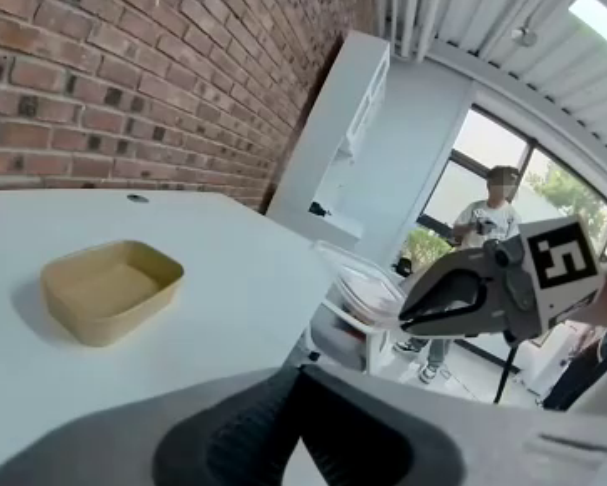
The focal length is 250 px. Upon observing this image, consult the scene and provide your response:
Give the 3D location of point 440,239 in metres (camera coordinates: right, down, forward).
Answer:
(1.660, -0.044, 2.840)

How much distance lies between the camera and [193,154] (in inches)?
32.73

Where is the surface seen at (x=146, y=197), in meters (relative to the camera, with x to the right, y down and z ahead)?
(-0.430, -0.125, 0.622)

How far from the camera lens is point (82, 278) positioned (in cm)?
24.6

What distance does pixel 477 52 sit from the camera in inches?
83.52

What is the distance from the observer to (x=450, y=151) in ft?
8.204

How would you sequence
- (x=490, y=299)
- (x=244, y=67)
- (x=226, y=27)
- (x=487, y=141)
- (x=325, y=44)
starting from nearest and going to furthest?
(x=490, y=299), (x=226, y=27), (x=244, y=67), (x=325, y=44), (x=487, y=141)

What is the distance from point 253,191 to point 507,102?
10.180ft

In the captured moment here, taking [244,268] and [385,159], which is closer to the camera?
[244,268]

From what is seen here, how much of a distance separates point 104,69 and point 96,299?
512 millimetres

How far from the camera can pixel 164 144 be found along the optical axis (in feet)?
2.261

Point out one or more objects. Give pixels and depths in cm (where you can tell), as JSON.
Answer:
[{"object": "lid", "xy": [360, 283]}, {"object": "shallow tan container", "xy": [111, 293], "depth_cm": 26.8}]

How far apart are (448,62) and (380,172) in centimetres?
152.4

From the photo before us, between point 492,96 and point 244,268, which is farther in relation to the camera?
point 492,96

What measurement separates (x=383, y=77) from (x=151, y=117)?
1.705 m

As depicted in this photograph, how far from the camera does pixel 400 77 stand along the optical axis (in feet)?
8.123

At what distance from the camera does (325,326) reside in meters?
0.983

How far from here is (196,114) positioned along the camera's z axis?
74.7 centimetres
